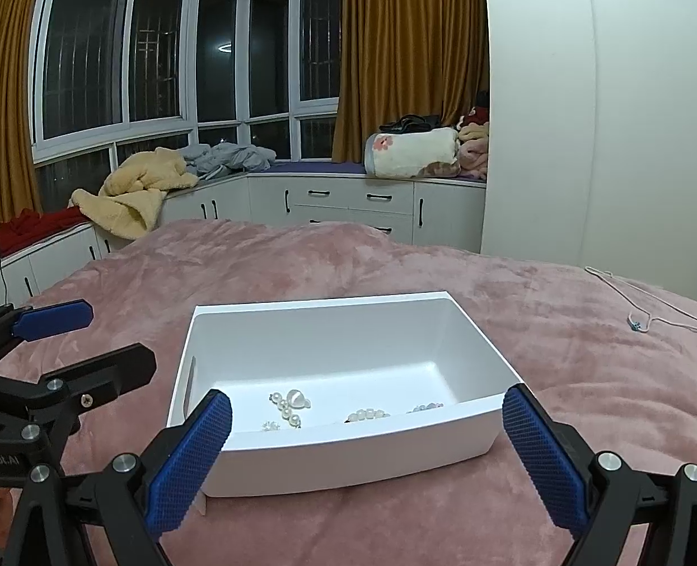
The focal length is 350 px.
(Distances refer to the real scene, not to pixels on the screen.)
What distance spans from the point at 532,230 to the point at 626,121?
570 millimetres

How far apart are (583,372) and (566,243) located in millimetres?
896

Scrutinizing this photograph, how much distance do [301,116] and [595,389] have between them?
253.4cm

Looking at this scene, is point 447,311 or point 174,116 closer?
point 447,311

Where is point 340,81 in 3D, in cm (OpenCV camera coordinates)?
(-7.8, -144.5, 216.7)

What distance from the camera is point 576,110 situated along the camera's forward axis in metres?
0.88

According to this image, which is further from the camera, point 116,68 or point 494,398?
point 116,68

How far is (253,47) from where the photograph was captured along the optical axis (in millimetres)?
2369

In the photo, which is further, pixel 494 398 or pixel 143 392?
pixel 143 392

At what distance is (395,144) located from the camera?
153.1 centimetres

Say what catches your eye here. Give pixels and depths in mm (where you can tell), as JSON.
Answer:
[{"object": "thin silver necklace", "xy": [634, 324]}, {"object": "white box", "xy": [313, 465], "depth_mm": 236}, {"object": "pastel bead bracelet", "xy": [369, 415]}, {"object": "pink blanket", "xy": [621, 423], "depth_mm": 283}]

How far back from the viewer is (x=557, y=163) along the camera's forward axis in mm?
985

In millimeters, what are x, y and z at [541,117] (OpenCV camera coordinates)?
(651, -576, 943)

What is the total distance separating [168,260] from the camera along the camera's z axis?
78.6 centimetres

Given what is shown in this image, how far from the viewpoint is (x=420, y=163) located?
1.50 m

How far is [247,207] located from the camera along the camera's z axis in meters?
2.09

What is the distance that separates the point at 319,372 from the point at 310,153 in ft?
7.78

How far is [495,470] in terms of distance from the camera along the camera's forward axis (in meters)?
0.27
